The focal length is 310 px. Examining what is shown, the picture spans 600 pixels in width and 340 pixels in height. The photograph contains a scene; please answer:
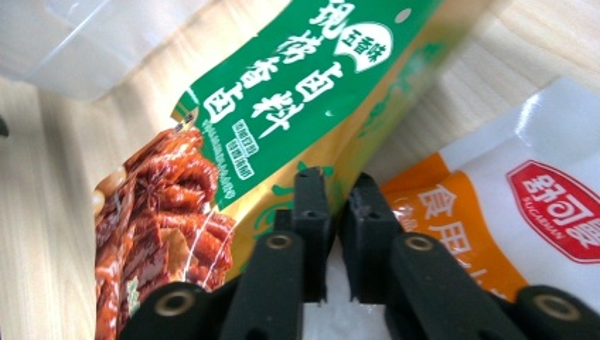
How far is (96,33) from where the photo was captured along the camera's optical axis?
7.82 inches

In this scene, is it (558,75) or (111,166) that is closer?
(558,75)

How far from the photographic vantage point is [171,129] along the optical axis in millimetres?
187

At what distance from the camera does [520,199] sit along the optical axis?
0.115m

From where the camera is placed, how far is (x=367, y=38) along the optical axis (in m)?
0.134

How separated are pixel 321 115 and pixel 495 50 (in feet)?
0.304

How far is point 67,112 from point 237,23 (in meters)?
0.170

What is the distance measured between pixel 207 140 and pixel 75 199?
0.137 metres

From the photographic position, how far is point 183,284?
0.060 metres

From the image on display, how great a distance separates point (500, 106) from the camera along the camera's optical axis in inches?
5.40

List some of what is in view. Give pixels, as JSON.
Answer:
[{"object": "clear plastic container", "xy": [87, 34]}]

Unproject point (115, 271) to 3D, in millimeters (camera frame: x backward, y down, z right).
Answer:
(-161, 53, -97)

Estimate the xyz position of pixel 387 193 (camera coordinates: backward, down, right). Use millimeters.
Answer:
(-104, 8, 29)

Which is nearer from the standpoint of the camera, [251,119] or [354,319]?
[354,319]

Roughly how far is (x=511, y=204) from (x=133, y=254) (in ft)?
0.564

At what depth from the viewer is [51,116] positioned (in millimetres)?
267

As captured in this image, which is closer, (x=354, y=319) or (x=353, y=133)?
(x=353, y=133)

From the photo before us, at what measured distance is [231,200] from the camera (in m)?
0.127
